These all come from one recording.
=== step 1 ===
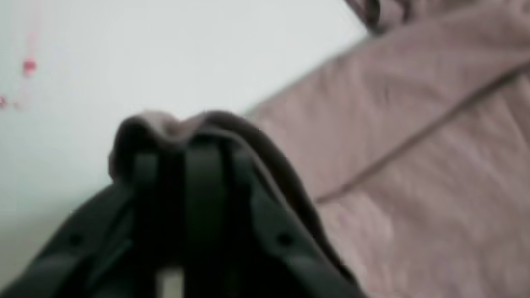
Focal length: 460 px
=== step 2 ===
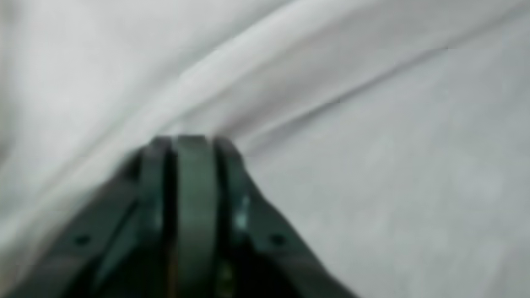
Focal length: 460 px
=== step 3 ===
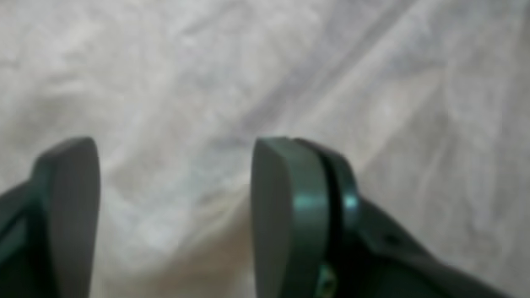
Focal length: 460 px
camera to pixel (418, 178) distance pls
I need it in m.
0.129 m.
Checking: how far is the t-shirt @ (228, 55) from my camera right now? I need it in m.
0.137 m.
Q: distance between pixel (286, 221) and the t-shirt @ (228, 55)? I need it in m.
0.067 m.
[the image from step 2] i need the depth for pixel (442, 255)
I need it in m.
0.124 m.
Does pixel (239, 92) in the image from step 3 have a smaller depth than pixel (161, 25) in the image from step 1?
Yes.
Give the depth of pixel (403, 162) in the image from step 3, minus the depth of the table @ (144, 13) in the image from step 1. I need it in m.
-0.243 m.
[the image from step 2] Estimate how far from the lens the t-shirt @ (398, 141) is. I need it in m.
0.130 m.
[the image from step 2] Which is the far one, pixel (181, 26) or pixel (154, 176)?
Pixel (181, 26).
